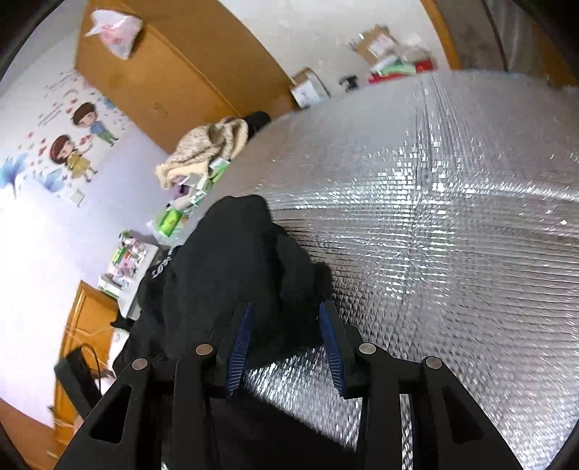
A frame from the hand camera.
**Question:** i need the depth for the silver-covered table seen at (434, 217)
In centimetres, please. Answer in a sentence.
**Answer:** It's roughly 14.1 centimetres from the lens.

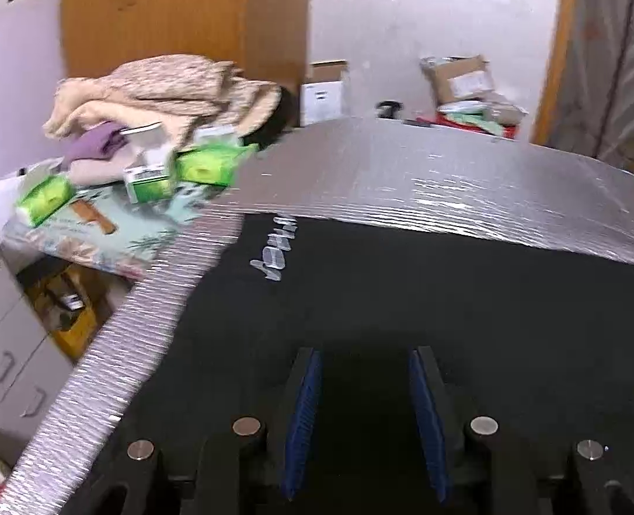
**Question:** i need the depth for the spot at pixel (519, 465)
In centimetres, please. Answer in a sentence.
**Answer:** It's roughly 5.7 centimetres from the lens.

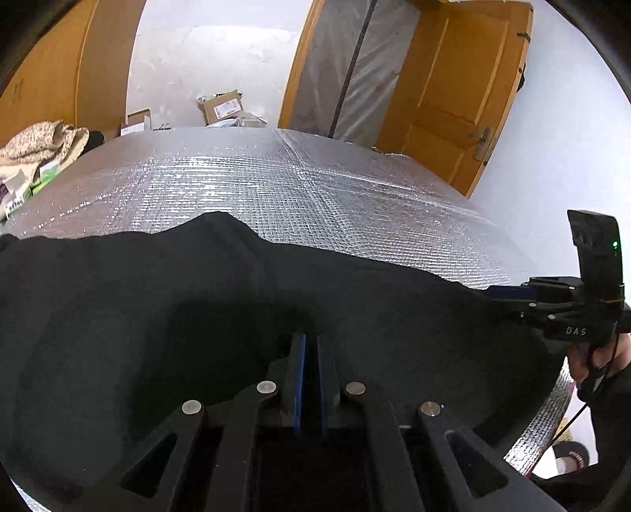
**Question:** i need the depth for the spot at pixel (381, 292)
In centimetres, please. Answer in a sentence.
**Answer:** It's roughly 16.2 centimetres from the lens.

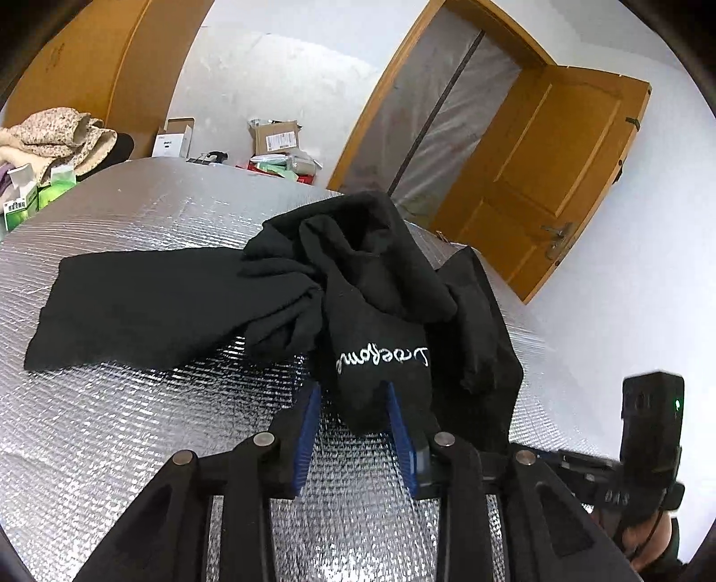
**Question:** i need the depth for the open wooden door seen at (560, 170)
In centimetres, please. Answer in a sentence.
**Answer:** It's roughly 85.5 centimetres from the lens.

